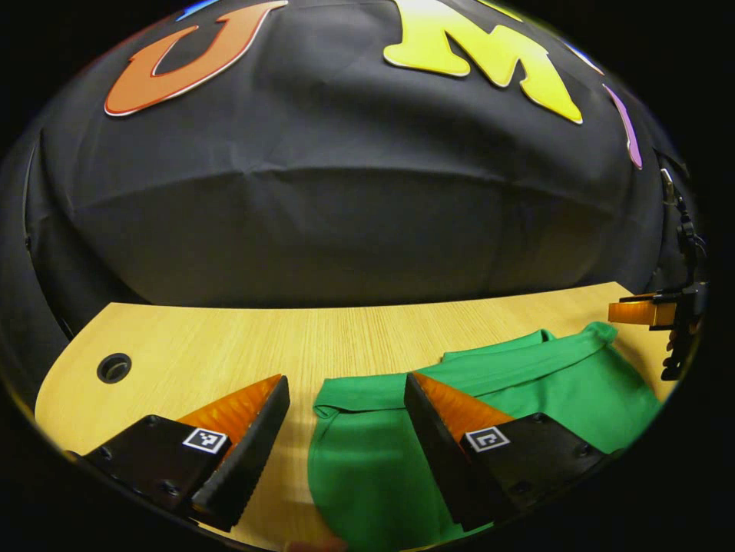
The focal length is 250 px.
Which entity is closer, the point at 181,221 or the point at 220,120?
the point at 220,120

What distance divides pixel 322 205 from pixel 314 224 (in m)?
0.02

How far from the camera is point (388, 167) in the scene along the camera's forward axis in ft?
0.73

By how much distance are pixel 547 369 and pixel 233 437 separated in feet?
0.83

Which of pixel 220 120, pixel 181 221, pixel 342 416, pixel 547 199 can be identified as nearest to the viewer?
pixel 342 416

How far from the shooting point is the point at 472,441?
0.06m

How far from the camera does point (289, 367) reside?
19.1 centimetres

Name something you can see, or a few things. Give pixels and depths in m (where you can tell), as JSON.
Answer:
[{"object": "green shirt", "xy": [554, 384]}, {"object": "pale wood-grain desk", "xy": [293, 345], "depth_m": 0.217}]

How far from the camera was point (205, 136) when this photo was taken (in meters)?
0.18

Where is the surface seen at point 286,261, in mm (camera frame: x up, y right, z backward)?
(19, -88, -256)

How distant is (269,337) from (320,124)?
246mm

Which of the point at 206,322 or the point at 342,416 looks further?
the point at 206,322

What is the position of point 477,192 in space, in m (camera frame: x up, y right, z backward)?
(0.107, 0.125, -0.244)

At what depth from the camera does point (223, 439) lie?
58mm

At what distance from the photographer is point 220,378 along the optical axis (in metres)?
0.17

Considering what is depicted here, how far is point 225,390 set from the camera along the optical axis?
157 mm

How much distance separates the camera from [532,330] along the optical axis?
24.1 centimetres

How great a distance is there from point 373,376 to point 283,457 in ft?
0.34
